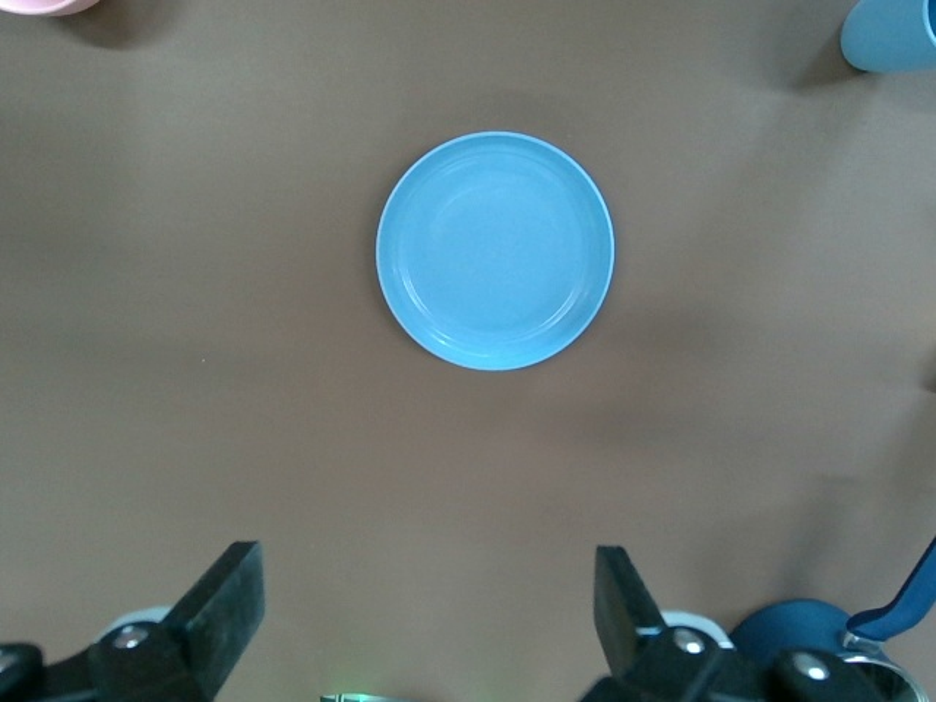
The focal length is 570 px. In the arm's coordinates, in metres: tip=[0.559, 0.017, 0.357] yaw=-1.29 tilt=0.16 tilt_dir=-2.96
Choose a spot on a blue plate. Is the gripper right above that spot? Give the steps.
Blue plate: at (495, 234)
Going straight down, the gripper lands at: (461, 311)
Error right in the image ≈ 0.030 m
Error up in the image ≈ 0.067 m
Image right, in the arm's axes = (cos(yaw), sin(yaw)) = (cos(-1.29), sin(-1.29)) = (0.277, -0.961)
Image up, in the arm's axes = (-sin(yaw), cos(yaw)) = (0.961, 0.277)
Move = error right × image right + error up × image up = 0.030 × (0.277, -0.961) + 0.067 × (0.961, 0.277) = (0.073, -0.010) m
Goal = tip + move = (0.559, 0.017) + (0.073, -0.010) = (0.632, 0.007) m
Distance to move = √(0.073² + (-0.010)²) = 0.074 m
Lined up (within 0.02 m)? 0.074 ≥ 0.02, so no
